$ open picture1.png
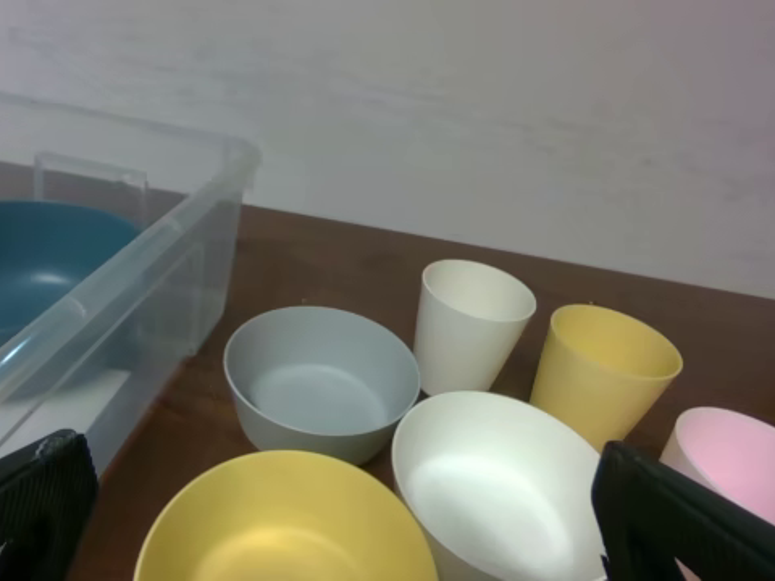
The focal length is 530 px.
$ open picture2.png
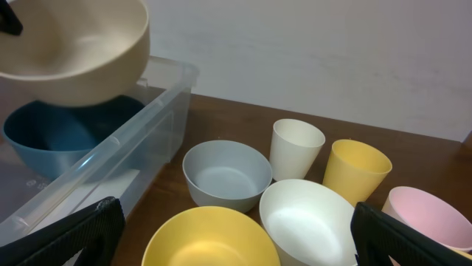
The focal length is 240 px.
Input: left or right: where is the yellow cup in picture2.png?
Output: Right
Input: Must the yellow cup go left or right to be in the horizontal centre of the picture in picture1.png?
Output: Left
